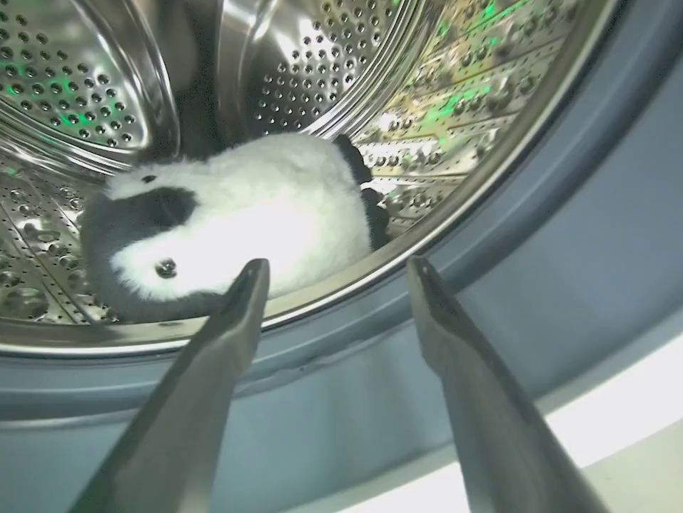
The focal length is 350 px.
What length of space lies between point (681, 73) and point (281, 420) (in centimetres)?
19.0

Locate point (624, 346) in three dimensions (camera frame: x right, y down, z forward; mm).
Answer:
(92, 29, 111)

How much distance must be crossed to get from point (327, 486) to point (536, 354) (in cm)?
9.2

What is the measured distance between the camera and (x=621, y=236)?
116 mm

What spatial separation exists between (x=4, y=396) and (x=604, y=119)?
24.5 cm

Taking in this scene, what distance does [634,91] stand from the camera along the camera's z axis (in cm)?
11.6

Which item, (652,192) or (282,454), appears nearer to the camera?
(652,192)

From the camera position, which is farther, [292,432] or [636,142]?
[292,432]

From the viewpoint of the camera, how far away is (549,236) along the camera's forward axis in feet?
0.458

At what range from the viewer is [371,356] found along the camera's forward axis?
0.527 feet

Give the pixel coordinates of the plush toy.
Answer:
[233,221]

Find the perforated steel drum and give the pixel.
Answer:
[34, 100]

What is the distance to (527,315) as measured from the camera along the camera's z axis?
13.5 centimetres

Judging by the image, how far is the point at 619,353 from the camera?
0.111 meters

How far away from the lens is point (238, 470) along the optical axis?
5.36 inches

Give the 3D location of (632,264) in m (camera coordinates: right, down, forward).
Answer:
(0.097, 0.003, 0.113)

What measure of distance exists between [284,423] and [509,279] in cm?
11.3

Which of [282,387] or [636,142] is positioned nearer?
[636,142]

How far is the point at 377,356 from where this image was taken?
16.0 cm
